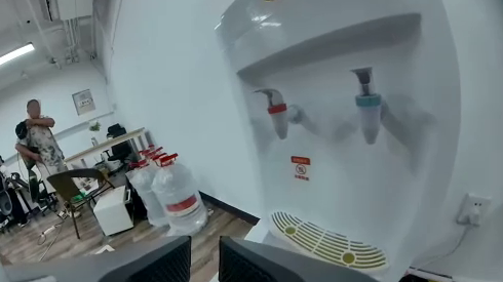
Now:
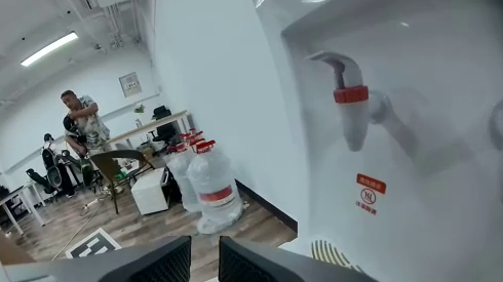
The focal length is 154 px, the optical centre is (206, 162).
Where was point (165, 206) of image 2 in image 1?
[130, 224]
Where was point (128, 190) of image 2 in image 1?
[89, 212]
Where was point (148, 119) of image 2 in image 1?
[103, 137]
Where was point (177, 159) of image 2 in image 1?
[140, 174]
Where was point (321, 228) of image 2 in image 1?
[274, 201]
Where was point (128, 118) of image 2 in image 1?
[82, 137]
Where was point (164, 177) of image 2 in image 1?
[126, 195]
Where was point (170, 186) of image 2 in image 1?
[133, 203]
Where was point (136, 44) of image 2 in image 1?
[91, 60]
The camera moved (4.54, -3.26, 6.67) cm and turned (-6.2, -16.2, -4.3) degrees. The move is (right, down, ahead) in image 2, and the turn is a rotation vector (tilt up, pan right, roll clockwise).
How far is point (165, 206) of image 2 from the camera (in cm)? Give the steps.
Match in image 1: (130, 224)
Lens distortion: too large to triangulate
Depth ~ 123.8 cm
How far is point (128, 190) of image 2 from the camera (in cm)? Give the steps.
Match in image 1: (89, 212)
Lens distortion: too large to triangulate
Depth ~ 200.6 cm
